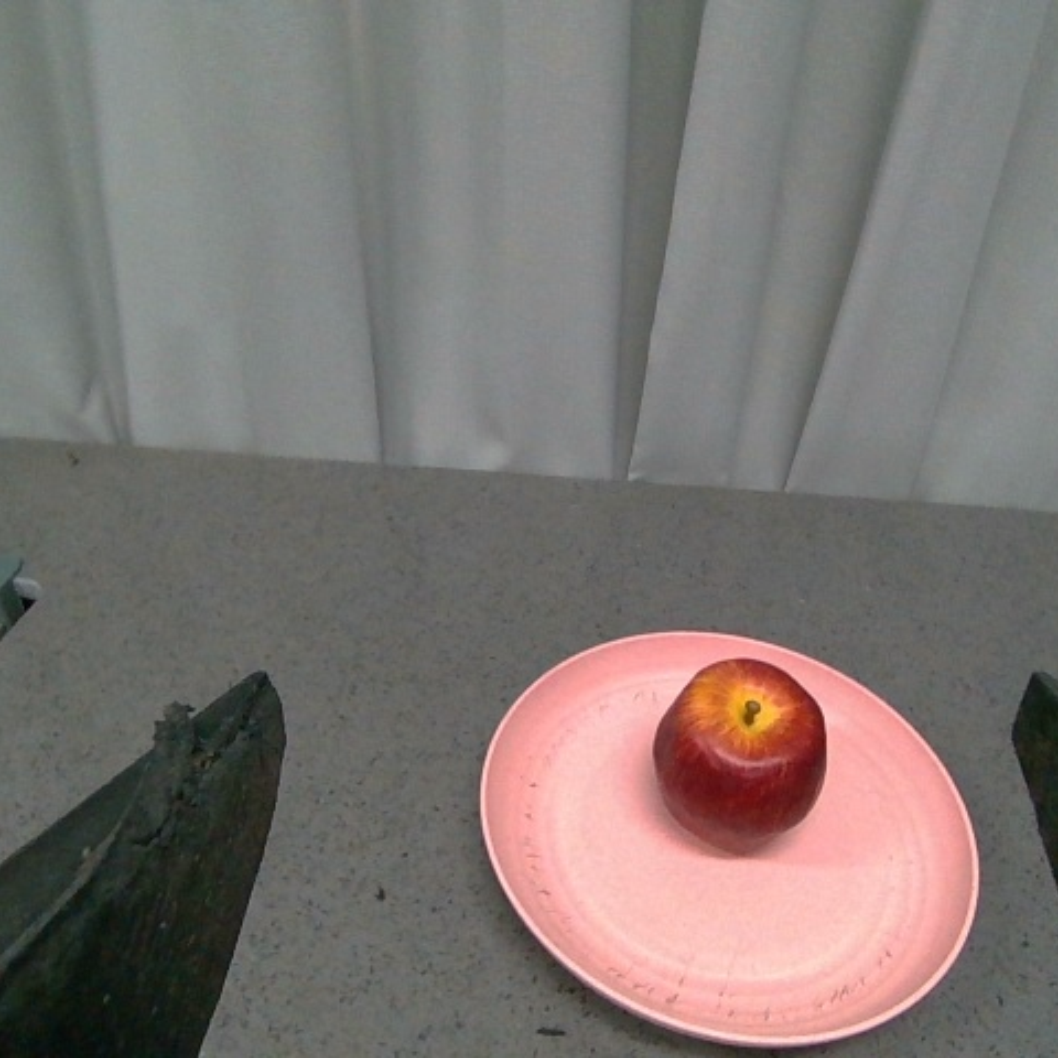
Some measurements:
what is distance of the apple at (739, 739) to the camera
Maybe 0.383 m.

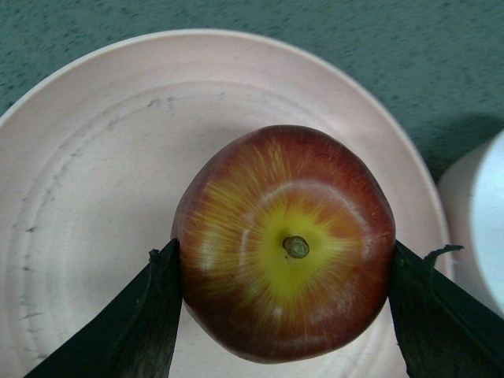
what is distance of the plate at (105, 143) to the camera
Maybe 0.157 m.

